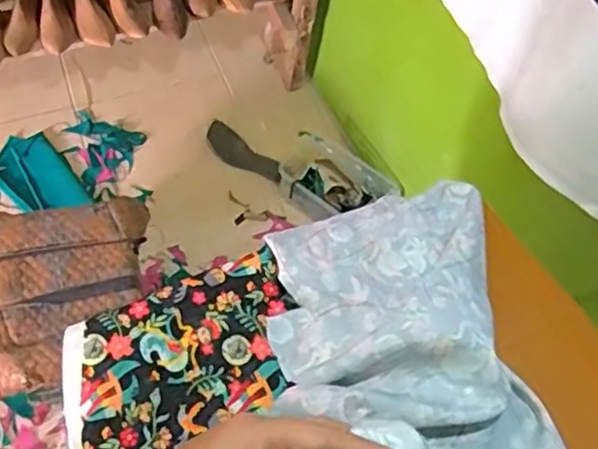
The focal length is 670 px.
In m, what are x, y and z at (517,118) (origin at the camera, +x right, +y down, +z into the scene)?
(0.283, -0.144, 0.931)

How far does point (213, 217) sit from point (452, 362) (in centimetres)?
100.9

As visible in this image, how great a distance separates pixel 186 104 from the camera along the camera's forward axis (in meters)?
1.706

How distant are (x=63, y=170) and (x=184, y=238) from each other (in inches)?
14.02

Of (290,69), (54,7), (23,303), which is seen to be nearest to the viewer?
(23,303)

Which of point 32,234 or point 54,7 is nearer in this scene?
point 32,234

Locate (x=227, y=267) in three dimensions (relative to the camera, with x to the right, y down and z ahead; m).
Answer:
(-0.075, 0.042, 0.683)

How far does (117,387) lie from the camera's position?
60.1 cm

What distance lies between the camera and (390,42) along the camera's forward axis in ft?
5.047

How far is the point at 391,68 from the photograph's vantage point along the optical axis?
5.171ft

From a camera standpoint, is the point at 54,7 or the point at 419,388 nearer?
the point at 419,388

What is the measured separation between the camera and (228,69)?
1.791 metres

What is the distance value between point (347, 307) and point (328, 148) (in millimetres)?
995

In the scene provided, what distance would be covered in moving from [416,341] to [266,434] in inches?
11.40

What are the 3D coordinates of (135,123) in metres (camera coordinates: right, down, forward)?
(-0.421, -0.258, 1.671)

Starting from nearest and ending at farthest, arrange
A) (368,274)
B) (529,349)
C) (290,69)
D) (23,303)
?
1. (368,274)
2. (529,349)
3. (23,303)
4. (290,69)

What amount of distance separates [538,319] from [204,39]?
1282 millimetres

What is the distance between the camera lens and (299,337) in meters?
0.658

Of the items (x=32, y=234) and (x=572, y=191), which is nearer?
(x=572, y=191)

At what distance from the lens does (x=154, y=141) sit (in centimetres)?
164.3

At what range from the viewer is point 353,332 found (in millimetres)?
656

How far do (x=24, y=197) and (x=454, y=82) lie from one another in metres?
1.021

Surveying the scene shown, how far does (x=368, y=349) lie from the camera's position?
23.83 inches
